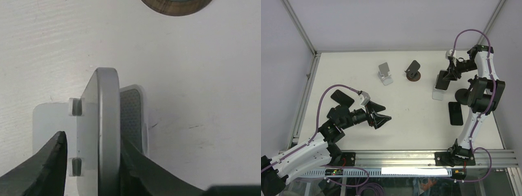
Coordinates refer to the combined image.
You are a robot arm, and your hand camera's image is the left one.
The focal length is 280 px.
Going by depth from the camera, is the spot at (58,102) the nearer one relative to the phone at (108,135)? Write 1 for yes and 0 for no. 0
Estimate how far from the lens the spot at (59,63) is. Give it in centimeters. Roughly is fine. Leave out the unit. 29
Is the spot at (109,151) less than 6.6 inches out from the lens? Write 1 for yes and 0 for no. 1
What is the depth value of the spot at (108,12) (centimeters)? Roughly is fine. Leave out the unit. 30
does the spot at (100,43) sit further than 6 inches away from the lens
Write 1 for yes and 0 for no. 1
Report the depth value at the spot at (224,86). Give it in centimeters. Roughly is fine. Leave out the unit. 30
